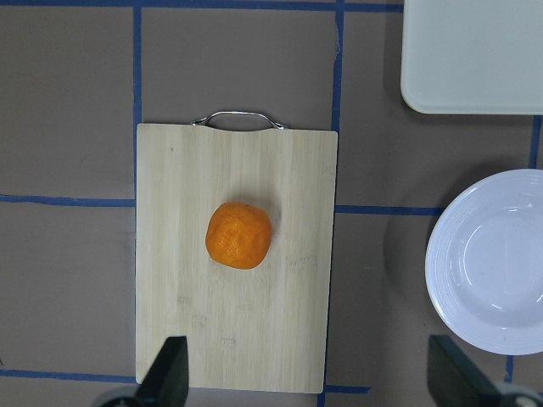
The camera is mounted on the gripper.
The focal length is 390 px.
To grasp the orange, the gripper must open about 7.0 centimetres.
